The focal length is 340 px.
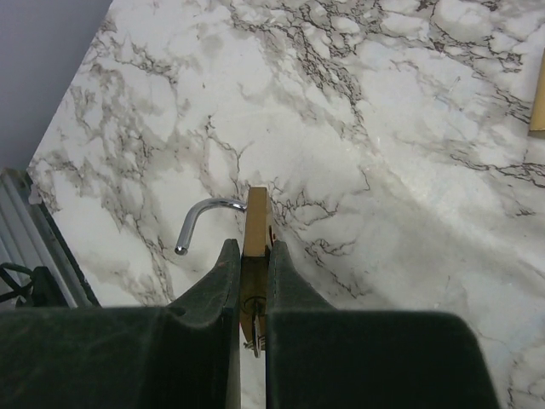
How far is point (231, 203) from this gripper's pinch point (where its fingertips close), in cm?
12.5

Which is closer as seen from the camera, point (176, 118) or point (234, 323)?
point (234, 323)

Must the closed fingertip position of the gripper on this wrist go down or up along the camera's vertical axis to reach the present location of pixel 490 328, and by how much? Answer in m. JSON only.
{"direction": "down", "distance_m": 0.045}

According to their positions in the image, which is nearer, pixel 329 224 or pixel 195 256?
pixel 329 224

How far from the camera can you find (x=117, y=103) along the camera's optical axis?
0.37 meters

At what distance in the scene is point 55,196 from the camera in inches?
16.17

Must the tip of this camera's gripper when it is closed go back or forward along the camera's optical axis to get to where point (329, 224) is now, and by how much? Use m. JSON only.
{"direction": "forward", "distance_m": 0.078}

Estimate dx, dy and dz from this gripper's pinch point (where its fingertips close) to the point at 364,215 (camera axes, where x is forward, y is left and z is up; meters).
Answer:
(0.067, -0.064, 0.014)

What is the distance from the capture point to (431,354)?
1.22 inches

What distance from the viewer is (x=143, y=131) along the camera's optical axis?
0.34 metres

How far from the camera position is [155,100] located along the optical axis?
338mm

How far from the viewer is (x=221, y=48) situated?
301mm

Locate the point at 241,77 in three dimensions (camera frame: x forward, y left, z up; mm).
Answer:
(285, 29, 110)

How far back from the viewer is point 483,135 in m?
0.19

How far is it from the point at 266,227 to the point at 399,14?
0.18m

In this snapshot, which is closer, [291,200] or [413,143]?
[413,143]

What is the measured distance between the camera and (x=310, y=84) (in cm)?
25.0

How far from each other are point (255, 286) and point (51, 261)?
1.291 ft

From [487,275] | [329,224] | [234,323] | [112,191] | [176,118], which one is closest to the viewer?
[234,323]

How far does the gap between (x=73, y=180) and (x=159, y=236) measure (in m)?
0.17

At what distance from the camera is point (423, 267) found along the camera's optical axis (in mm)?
194

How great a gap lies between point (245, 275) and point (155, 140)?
0.26 metres

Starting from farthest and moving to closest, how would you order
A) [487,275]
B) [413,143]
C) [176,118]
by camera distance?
[176,118], [413,143], [487,275]

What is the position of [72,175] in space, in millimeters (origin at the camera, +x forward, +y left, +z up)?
(398, 243, 37)

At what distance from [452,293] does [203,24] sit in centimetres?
30.8

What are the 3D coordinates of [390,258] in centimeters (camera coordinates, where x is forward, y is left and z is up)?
(20.4, -7.1, -3.2)
